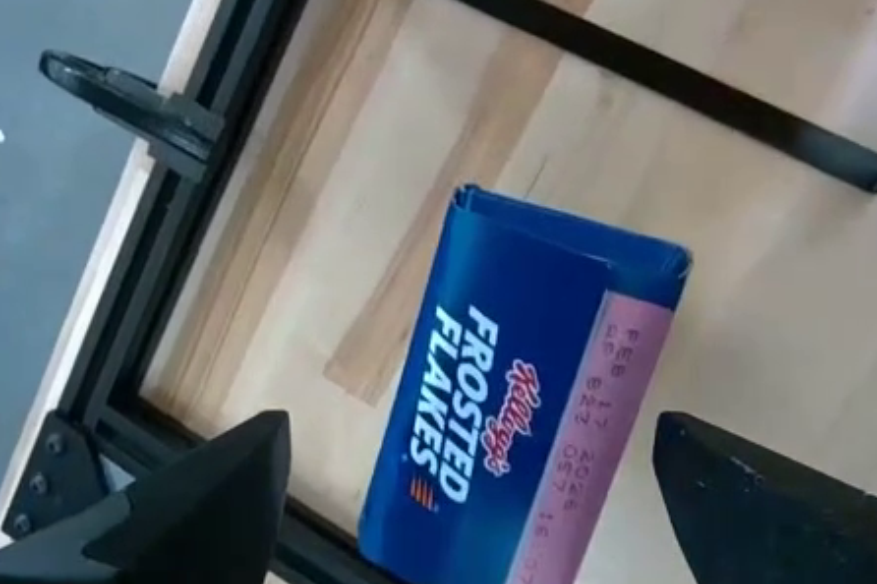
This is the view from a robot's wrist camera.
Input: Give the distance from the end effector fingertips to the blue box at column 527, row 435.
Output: 0.012m
